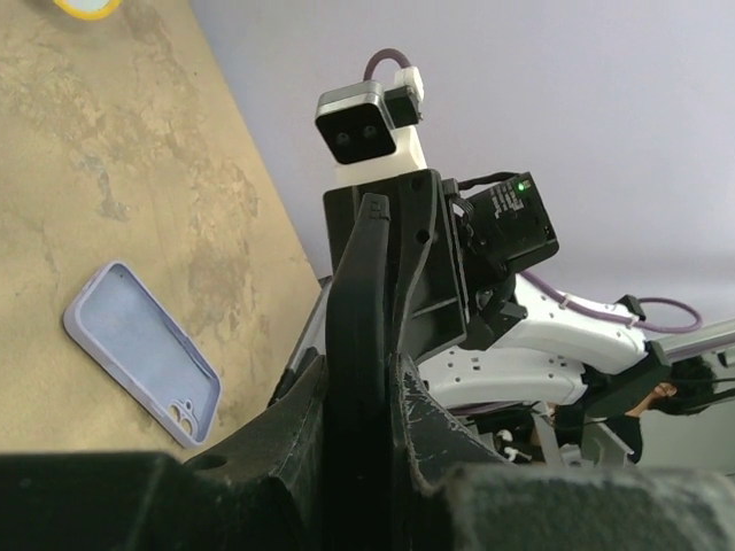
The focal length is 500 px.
The depth at point (409,185) is 27.9 cm.
The depth at point (637,524) is 2.9 cm.
The depth at point (628,216) is 73.1 cm.
The depth at point (689,287) is 76.9 cm.
The depth at point (217,333) is 48.8 cm.
The depth at point (525,200) is 34.3 cm.
In camera coordinates, point (629,88) has a depth of 65.7 cm.
